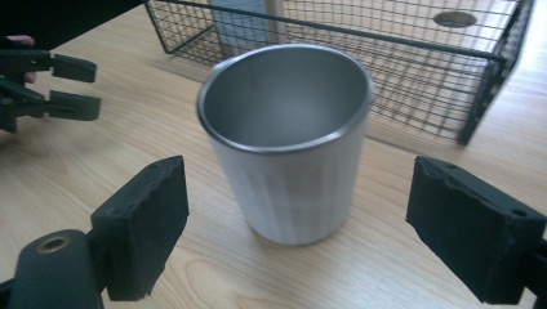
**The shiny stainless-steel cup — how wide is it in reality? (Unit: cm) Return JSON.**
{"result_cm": 7.9}

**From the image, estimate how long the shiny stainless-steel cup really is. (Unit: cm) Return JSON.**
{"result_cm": 12.0}

